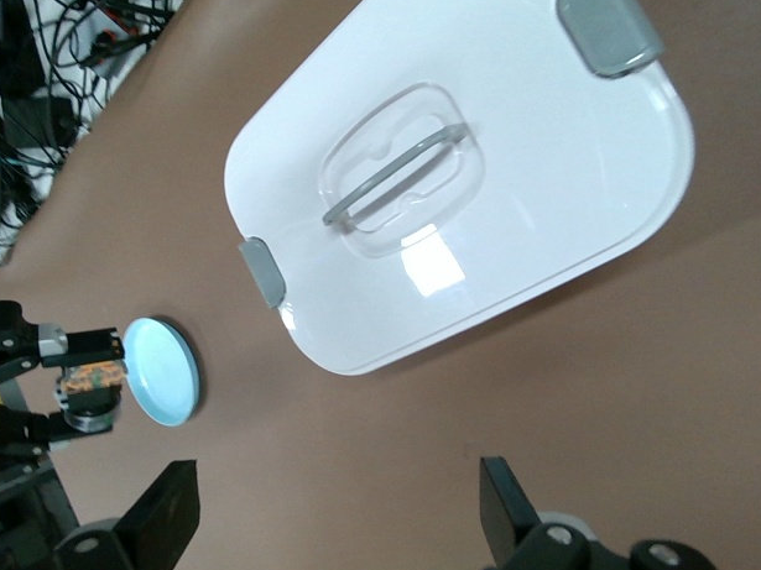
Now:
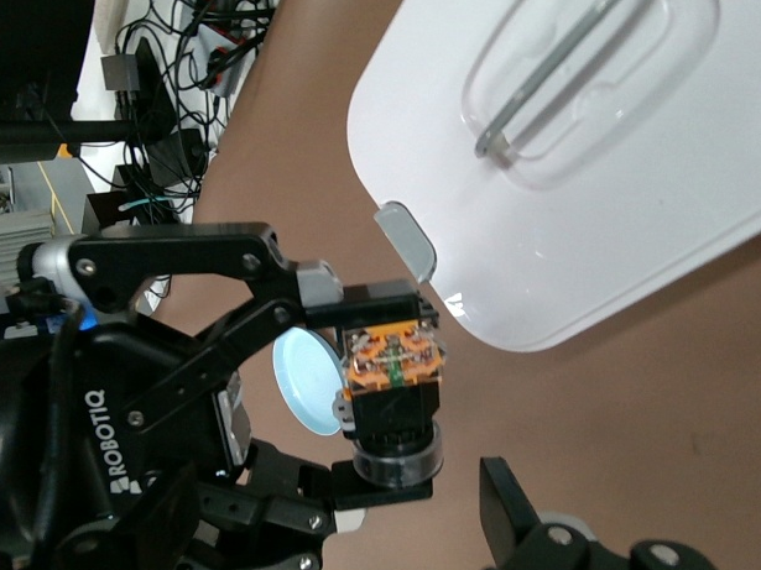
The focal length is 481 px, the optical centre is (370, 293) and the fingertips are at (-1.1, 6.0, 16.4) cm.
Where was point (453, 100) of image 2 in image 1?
[314, 173]
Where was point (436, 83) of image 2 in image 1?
[303, 155]
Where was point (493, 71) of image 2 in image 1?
[345, 159]
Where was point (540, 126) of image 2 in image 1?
[372, 211]
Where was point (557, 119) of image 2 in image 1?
[385, 209]
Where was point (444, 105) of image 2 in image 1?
[307, 175]
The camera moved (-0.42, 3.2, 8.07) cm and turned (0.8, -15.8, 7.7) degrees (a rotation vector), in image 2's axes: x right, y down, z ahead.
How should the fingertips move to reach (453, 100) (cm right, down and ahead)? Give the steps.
Same point in image 1: (314, 173)
Lens distortion: small
Corrected for the turn = (314, 173) rotated by (-0.8, 15.8, -7.7) degrees = (432, 180)
Parallax in y = 180 - 100 = 80 px
Pixels from centre = 180 - 293 = -113 px
Depth = (focal length * move down - pixels from centre * move ahead) / parallax = (481 * 3.2 - (-113) * 8.07) / 80 = (1539.2 - (-911.91)) / 80 = 2451.11 / 80 = 30.6 cm
Right of the camera = (x - centre x) * depth / focal length = (453 - 370) * 30.6 / 481 = 5.3 cm
Down from the camera = (y - centre y) * depth / focal length = (100 - 293) * 30.6 / 481 = -12.3 cm
From the fingertips = (right, down, depth) - fingertips = (5.3, -12.3, 30.6) - (-1.1, 6.0, 16.4) = (6.4, -18.3, 14.2) cm
Would the fingertips close on that exact spot? no
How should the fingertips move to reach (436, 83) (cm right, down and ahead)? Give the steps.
Same point in image 1: (303, 155)
Lens distortion: small
Corrected for the turn = (303, 155) rotated by (-0.8, 15.8, -7.7) degrees = (419, 164)
Parallax in y = 164 - 83 = 81 px
Pixels from centre = 164 - 293 = -129 px
Depth = (focal length * move down - pixels from centre * move ahead) / parallax = (481 * 3.2 - (-129) * 8.07) / 81 = (1539.2 - (-1041.03)) / 81 = 2580.23 / 81 = 31.9 cm
Right of the camera ≈ 4.4 cm
Down from the camera ≈ -14.1 cm
From the fingertips = (right, down, depth) - fingertips = (4.4, -14.1, 31.9) - (-1.1, 6.0, 16.4) = (5.5, -20.1, 15.5) cm
Would the fingertips close on that exact spot? no
